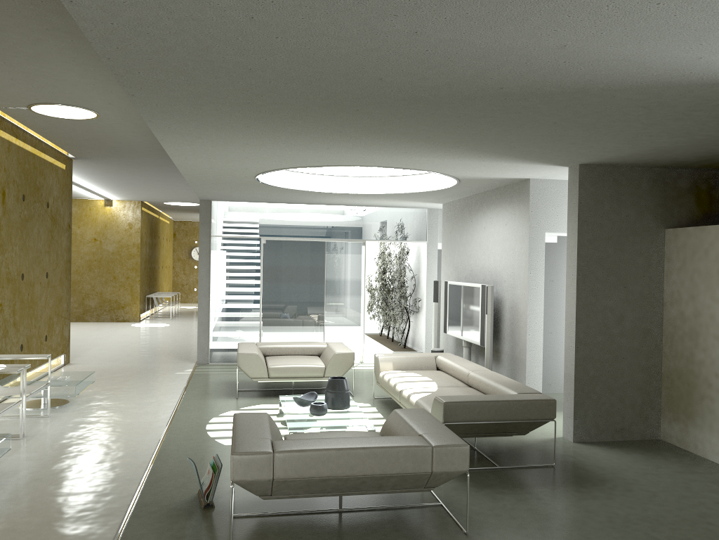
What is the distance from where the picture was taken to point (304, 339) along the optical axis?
10558 mm

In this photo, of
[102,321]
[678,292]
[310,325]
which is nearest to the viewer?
[678,292]

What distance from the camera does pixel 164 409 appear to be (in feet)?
23.2

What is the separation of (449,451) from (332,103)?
90.3 inches

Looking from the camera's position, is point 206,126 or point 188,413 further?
point 188,413

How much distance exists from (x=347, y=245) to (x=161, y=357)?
379 centimetres

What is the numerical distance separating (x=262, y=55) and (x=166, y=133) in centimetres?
220

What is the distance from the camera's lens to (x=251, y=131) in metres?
4.82

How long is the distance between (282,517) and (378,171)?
5.44 meters

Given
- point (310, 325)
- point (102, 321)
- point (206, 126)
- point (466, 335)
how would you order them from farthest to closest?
point (102, 321)
point (310, 325)
point (466, 335)
point (206, 126)

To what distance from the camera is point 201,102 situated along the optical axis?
156 inches

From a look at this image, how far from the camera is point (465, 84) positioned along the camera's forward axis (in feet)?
11.4

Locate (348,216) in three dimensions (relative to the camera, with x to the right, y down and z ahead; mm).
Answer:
(-187, -912, 10710)

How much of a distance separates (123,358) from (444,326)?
18.1ft

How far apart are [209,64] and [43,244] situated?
21.9 ft

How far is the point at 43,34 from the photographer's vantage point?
14.7ft

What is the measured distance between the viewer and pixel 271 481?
371 cm

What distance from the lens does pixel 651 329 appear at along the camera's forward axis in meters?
6.20

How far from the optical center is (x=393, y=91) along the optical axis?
142 inches

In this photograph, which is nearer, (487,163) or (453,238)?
(487,163)

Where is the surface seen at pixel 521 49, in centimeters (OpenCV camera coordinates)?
(75, -102, 289)

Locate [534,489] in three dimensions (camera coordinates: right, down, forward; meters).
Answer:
(1.34, 1.67, 4.77)

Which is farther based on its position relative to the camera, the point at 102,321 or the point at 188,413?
the point at 102,321
